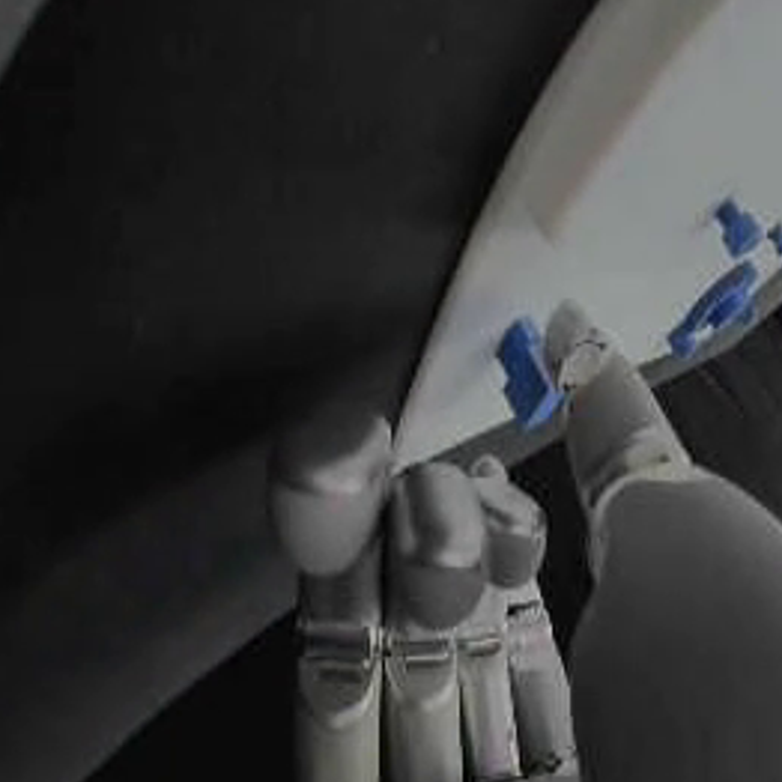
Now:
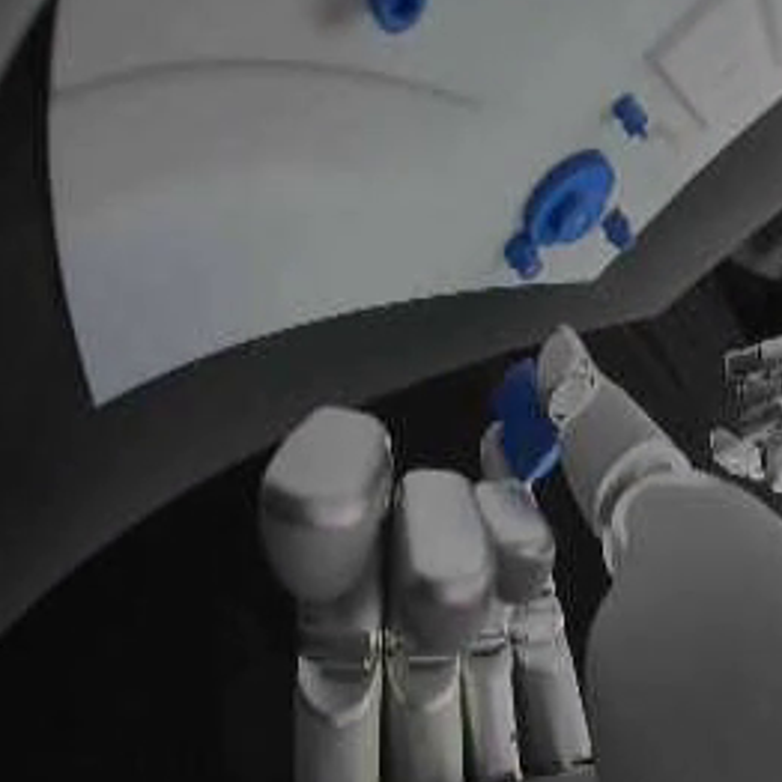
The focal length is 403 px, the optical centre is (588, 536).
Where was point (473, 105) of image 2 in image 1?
[685, 271]
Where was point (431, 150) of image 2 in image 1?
[650, 300]
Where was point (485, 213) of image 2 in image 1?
[657, 326]
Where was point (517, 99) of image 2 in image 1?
[708, 261]
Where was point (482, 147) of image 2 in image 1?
[676, 291]
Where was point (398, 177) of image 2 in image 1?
[625, 319]
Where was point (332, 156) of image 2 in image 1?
[600, 315]
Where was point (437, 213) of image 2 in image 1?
[633, 334]
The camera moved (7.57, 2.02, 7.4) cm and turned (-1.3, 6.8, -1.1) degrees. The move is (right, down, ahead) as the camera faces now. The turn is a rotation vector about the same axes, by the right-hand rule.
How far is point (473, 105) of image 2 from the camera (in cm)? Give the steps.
Same point in image 1: (685, 271)
Lens distortion: too large to triangulate
Depth by eye ≈ 12.0 cm
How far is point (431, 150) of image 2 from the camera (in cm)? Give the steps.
Same point in image 1: (650, 300)
Lens distortion: too large to triangulate
Depth by eye ≈ 12.9 cm
